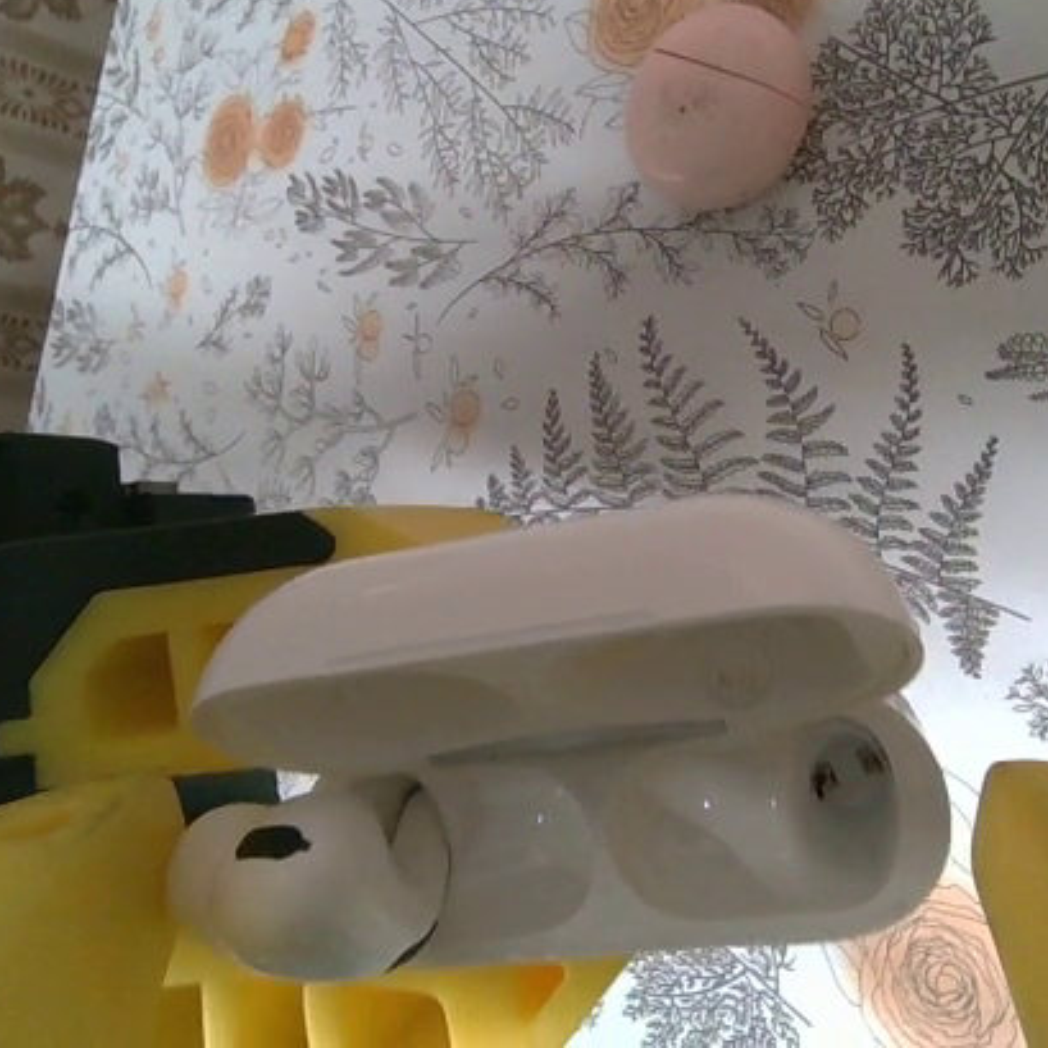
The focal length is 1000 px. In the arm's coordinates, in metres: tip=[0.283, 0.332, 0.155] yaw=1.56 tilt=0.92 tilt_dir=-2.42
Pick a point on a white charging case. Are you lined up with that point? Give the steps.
White charging case: at (585, 716)
Where the gripper would land, going straight down: (581, 813)
Error right in the image: about 0.010 m
Error up in the image: about 0.010 m
Image right, in the arm's axes = (cos(yaw), sin(yaw)) = (cos(1.56), sin(1.56)) = (0.011, 1.000)
Image up, in the arm's axes = (-sin(yaw), cos(yaw)) = (-1.000, 0.011)
Move = error right * image right + error up * image up = 0.010 * (0.011, 1.000) + 0.010 * (-1.000, 0.011) = (-0.010, 0.010) m
Target = tip + move = (0.283, 0.332) + (-0.010, 0.010) = (0.273, 0.342) m
Length of the move = sqrt((-0.010)^2 + 0.010^2) = 0.014 m
Lined up (within 0.02 m)? 0.014 < 0.02, so yes
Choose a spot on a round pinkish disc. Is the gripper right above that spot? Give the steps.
Round pinkish disc: at (713, 101)
Where the gripper would land, going straight down: (581, 813)
Error right in the image: about -0.052 m (measured parallel to the ground, though from here the point appears right of the landing spot)
Error up in the image: about 0.139 m
Image right, in the arm's axes = (cos(yaw), sin(yaw)) = (cos(1.56), sin(1.56)) = (0.011, 1.000)
Image up, in the arm's axes = (-sin(yaw), cos(yaw)) = (-1.000, 0.011)
Move = error right * image right + error up * image up = -0.052 * (0.011, 1.000) + 0.139 * (-1.000, 0.011) = (-0.140, -0.050) m
Target = tip + move = (0.283, 0.332) + (-0.140, -0.050) = (0.143, 0.282) m
Length of the move = sqrt((-0.140)^2 + (-0.050)^2) = 0.149 m
Lined up (within 0.02 m)? 0.149 >= 0.02, so no
